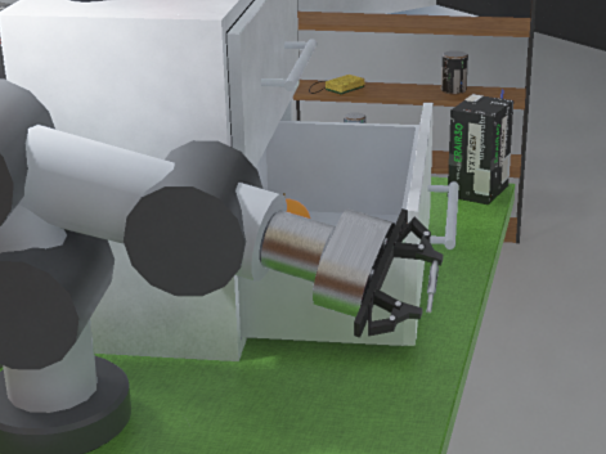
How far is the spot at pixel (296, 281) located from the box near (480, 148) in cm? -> About 45.5 centimetres.
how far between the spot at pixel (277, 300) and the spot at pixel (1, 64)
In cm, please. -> About 40.5 centimetres.
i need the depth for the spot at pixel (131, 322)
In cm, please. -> About 113.6 centimetres.
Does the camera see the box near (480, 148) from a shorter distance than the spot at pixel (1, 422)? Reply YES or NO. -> NO.
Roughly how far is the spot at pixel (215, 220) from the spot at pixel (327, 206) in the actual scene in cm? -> About 50.8 centimetres.
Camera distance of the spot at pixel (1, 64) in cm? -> About 123.3 centimetres.
